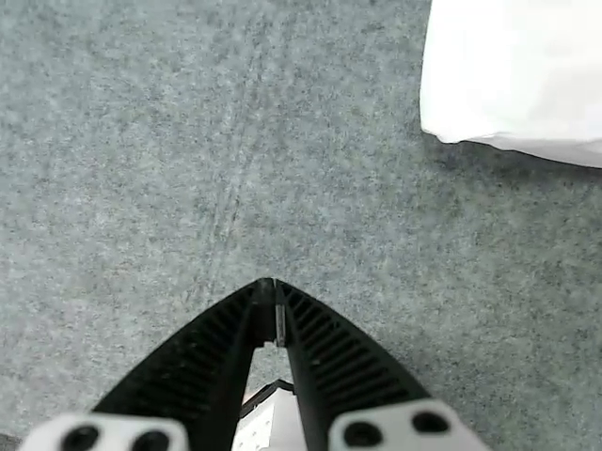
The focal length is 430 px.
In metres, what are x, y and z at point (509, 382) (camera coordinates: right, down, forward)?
(0.128, 0.095, 0.251)

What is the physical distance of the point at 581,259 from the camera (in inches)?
9.43

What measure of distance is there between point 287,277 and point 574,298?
0.16m

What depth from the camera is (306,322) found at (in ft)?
0.36

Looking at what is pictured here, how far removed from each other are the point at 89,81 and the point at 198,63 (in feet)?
0.20

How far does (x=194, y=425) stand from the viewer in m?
0.08

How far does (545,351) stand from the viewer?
9.75 inches

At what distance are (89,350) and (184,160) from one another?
13.2 centimetres

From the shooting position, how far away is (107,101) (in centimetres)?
23.8

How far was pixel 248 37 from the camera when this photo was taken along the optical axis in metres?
0.23

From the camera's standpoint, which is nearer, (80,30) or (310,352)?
(310,352)

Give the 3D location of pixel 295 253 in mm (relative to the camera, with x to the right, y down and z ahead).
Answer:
(3, 19, 246)

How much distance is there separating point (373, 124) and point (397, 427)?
186mm

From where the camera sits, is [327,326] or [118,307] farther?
[118,307]

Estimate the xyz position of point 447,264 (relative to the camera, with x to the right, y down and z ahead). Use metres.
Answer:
(0.089, 0.025, 0.242)

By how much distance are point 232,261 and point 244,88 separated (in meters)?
0.10

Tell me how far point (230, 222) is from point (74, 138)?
99mm

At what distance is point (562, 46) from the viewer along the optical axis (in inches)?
8.37

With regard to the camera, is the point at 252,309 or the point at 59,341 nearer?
the point at 252,309

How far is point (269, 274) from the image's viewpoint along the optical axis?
24.8 cm

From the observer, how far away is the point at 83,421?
7.4 centimetres
